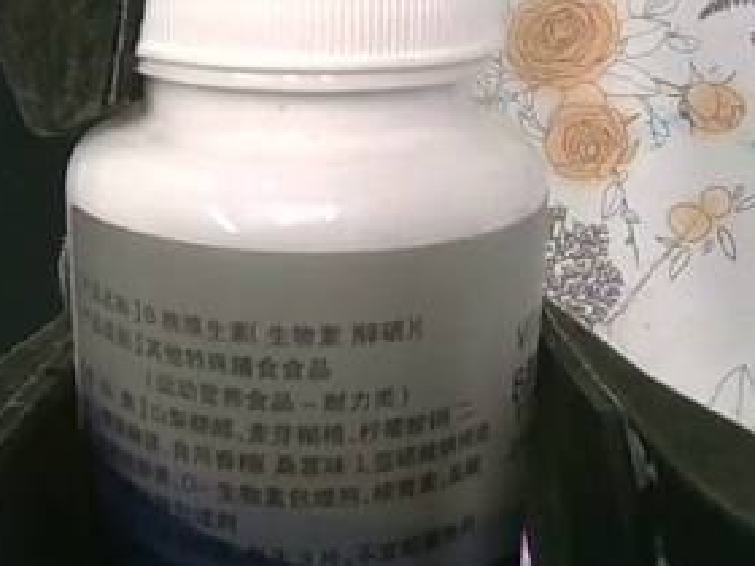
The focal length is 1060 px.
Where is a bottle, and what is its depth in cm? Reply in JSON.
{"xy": [306, 278], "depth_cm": 9.0}
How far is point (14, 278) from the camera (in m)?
0.404
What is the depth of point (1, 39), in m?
0.104
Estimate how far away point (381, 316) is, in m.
0.092
